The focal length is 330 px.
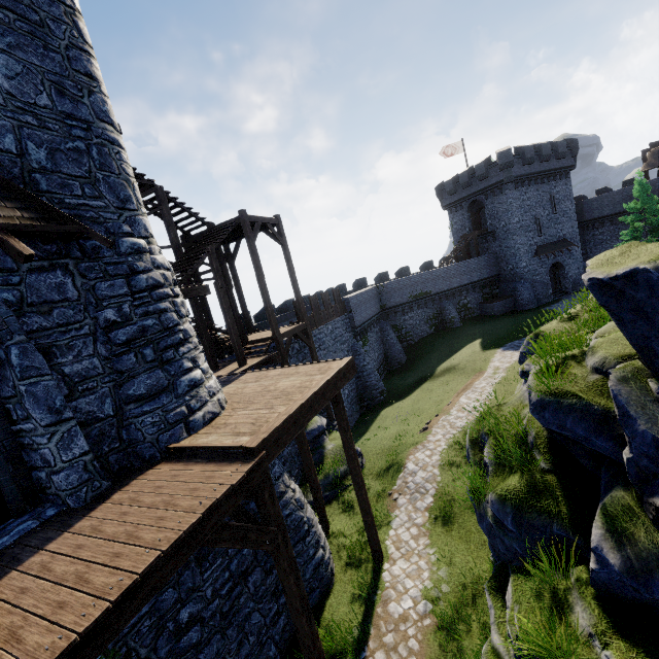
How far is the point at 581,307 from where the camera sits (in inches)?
513

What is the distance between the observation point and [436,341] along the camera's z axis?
3403 centimetres

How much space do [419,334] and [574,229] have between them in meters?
22.8

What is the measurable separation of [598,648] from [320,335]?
19.0 m

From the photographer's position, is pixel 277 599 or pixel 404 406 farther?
pixel 404 406

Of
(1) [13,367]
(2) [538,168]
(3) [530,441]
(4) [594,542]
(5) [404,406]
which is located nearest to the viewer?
(4) [594,542]

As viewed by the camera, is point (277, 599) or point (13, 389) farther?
point (277, 599)

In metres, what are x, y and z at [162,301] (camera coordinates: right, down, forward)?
(-3.90, -0.66, 7.67)

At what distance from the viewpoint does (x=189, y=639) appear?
20.7 ft

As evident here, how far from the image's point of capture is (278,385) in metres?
9.32

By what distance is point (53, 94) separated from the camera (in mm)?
6477

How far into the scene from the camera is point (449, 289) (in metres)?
37.1

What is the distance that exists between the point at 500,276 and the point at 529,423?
36585mm

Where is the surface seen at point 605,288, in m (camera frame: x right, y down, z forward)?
(4.74, -0.70, 5.65)

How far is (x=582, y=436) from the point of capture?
597 cm

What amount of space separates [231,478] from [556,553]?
5837mm

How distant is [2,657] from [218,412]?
507 centimetres

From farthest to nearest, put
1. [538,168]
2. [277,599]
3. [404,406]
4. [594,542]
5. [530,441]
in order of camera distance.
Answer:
[538,168]
[404,406]
[277,599]
[530,441]
[594,542]

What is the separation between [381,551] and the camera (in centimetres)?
993

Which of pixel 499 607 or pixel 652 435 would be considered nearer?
pixel 652 435

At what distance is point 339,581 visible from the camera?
9531 mm

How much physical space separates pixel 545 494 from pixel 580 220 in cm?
4880

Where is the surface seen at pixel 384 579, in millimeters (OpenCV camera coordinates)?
(1543, 6992, 9227)
